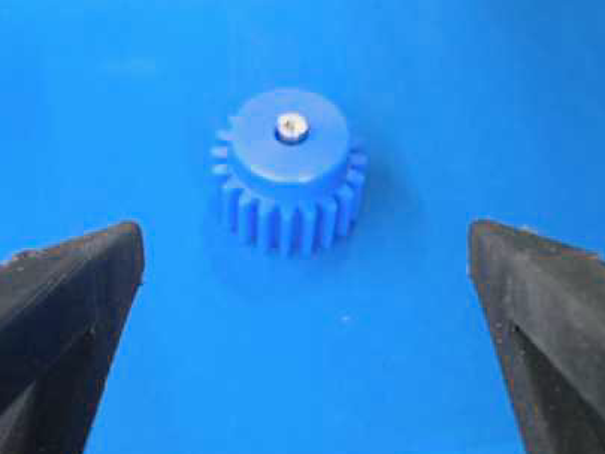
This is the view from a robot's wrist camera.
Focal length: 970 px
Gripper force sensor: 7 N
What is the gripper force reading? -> The gripper force sensor reads 7 N.
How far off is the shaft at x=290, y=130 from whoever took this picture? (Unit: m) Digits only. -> 0.383
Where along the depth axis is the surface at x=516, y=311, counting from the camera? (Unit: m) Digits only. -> 0.133
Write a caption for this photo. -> A blue gear on a blue surface, framed by open gripper fingers.
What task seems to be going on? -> The gripper seems to be approaching the blue gear, perhaps to pick it up.
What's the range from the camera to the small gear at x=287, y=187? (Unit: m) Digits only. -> 0.375
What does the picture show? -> A blue toothed gear with a small metallic piece at its center sits on a blue surface between two dark gripper fingers.
